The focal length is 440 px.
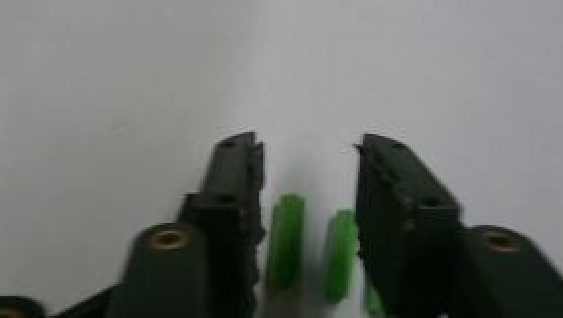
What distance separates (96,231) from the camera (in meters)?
0.116

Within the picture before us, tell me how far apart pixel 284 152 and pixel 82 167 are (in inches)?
2.36

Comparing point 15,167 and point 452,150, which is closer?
point 15,167

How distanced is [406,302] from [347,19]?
4.81 inches

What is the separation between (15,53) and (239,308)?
0.392ft

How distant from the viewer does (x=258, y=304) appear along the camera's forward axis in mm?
112

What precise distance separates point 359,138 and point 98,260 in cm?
8.6

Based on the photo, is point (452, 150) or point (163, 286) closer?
point (163, 286)

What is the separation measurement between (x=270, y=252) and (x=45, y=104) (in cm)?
8.3

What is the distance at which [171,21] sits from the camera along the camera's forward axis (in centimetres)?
15.8

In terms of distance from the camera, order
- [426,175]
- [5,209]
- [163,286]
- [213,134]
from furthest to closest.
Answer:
[213,134], [5,209], [426,175], [163,286]

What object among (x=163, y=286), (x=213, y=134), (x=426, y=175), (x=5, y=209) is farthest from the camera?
(x=213, y=134)

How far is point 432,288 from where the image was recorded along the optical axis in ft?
0.253

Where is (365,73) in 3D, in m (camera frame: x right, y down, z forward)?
(0.030, -0.030, 0.158)

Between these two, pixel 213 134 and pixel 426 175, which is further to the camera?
pixel 213 134

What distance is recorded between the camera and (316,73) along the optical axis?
0.508 ft

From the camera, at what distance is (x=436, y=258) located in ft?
0.247

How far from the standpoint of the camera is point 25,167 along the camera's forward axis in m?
0.122

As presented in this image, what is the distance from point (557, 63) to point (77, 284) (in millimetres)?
185

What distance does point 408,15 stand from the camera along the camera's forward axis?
0.581ft

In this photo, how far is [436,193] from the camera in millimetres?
77

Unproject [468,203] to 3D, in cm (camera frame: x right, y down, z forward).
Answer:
(5.8, 1.4, 13.7)

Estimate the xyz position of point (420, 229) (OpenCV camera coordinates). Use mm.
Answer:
(23, 12, 74)
